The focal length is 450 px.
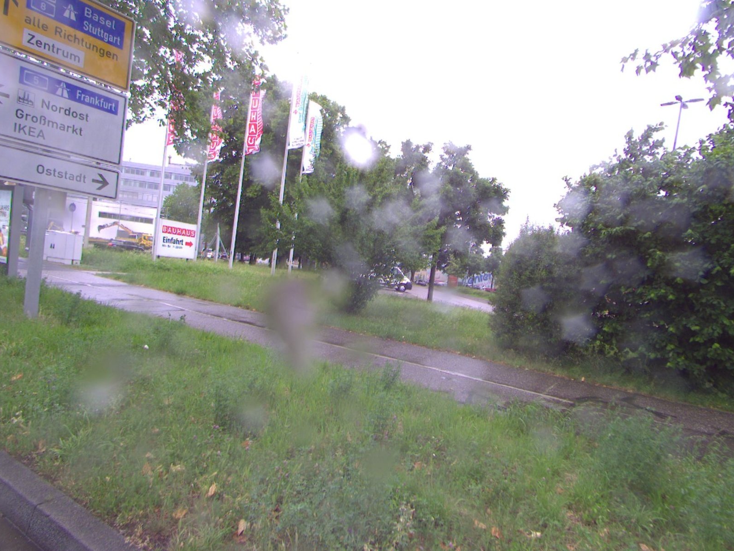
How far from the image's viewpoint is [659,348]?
25.3 feet

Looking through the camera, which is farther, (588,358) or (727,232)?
(588,358)

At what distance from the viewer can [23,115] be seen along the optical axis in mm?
6760

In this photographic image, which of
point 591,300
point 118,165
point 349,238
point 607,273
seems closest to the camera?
point 118,165

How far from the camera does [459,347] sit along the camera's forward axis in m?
9.85

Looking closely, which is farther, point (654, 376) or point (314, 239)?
point (314, 239)

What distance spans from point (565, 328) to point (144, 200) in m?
8.19

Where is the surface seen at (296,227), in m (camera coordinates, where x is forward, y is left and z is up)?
(12.85, 1.97, 1.28)

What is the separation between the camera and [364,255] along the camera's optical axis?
13.0 meters

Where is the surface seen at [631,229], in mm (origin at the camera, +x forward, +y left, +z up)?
(7794, -4660, 773)

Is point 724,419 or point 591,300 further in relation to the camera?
point 591,300

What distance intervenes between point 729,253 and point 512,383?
4.00 m

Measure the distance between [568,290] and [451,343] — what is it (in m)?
2.72

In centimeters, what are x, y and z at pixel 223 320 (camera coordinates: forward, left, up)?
(1057, 331, -101)

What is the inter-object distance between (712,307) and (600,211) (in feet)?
8.94

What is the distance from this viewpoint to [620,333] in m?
8.25

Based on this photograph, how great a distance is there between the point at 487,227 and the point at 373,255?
666 cm

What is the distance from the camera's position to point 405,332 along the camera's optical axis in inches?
419

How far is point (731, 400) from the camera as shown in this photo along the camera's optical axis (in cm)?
740

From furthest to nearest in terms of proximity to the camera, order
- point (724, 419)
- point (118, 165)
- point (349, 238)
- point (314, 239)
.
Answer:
point (349, 238)
point (314, 239)
point (118, 165)
point (724, 419)

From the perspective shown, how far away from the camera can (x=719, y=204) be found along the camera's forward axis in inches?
299

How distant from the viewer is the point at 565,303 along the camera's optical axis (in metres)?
9.02

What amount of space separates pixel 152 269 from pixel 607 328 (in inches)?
737
